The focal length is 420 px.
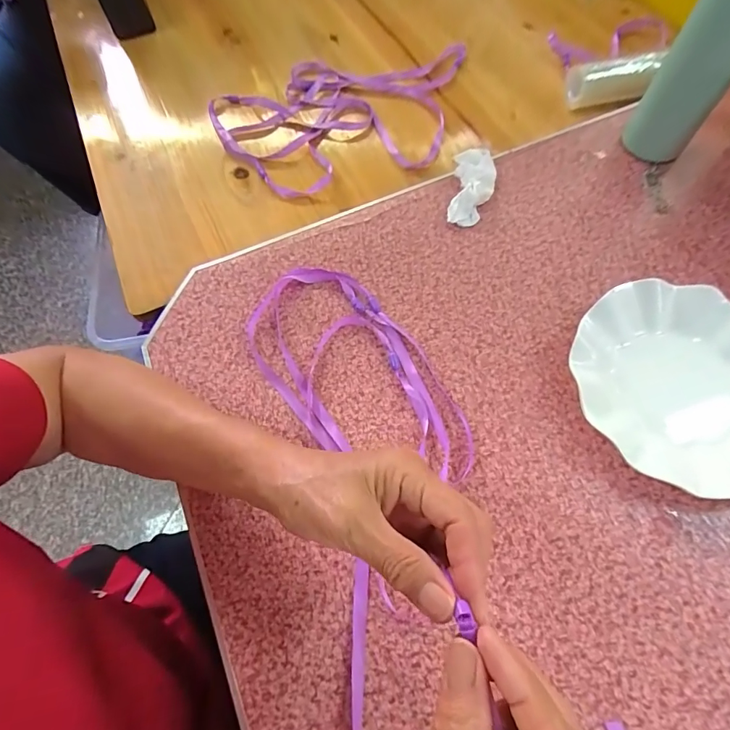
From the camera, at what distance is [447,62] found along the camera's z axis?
56.8cm

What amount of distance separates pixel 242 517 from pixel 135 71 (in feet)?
2.677

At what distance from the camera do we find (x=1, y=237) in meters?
1.409

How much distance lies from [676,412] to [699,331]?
8.3 cm

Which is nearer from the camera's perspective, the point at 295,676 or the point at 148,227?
the point at 295,676

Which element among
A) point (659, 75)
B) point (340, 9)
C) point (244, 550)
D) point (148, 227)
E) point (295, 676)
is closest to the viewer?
point (295, 676)

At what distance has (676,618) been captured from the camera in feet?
0.969

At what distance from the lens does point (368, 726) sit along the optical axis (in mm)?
275

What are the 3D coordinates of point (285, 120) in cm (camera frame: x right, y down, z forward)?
(-10.4, -32.0, 55.3)

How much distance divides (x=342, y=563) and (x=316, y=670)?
0.223 feet

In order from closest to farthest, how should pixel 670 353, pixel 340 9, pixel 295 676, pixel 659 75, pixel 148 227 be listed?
pixel 295 676 < pixel 670 353 < pixel 659 75 < pixel 148 227 < pixel 340 9

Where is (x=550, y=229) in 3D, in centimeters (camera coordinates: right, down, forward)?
(19.2, -13.9, 43.6)

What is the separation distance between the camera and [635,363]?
0.364 meters

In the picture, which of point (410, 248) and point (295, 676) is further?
point (410, 248)

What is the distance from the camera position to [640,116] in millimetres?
444

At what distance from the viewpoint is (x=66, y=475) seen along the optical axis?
1.062 m

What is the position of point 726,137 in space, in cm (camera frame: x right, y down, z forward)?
(41.1, -25.9, 48.1)

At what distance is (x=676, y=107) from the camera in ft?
1.383

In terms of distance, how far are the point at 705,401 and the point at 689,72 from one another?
0.310 m

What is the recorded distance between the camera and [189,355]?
39.4cm

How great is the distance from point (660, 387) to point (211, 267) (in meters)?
0.431

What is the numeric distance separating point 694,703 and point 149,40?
39.58 inches

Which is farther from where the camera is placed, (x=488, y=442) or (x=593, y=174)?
(x=593, y=174)
